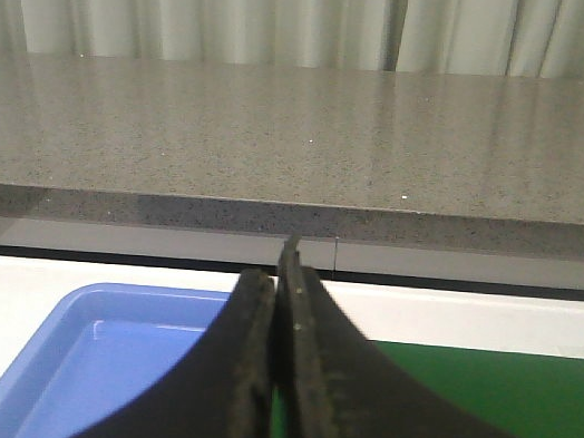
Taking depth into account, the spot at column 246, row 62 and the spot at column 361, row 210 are 651 millimetres apart.
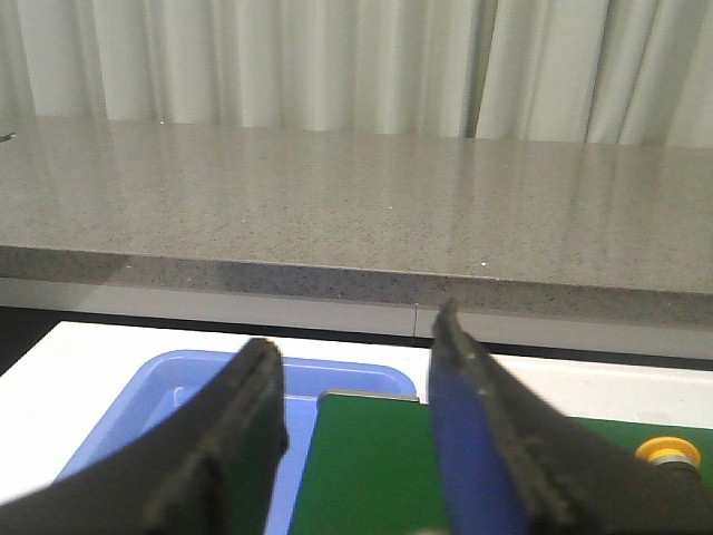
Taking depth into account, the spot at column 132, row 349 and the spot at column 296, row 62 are 731 millimetres apart.
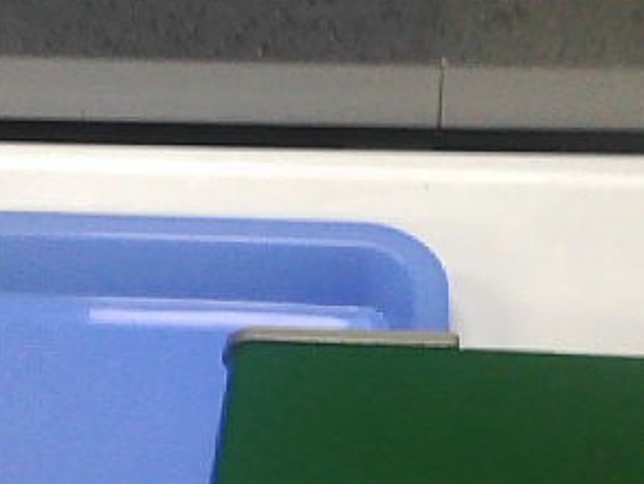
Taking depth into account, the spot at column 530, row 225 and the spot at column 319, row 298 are 112 millimetres apart.
